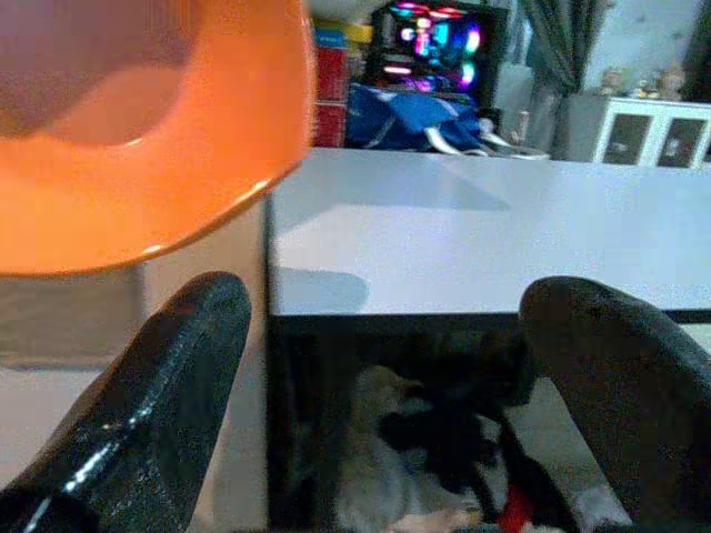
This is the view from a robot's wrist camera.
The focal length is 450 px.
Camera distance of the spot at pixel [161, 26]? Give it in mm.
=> about 220 mm
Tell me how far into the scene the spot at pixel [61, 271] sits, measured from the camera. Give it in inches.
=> about 7 in
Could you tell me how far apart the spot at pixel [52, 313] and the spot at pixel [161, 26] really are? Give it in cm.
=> about 25 cm
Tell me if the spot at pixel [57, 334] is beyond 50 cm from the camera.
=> nope
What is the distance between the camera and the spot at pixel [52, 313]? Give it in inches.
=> about 14 in
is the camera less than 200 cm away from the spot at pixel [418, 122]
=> yep
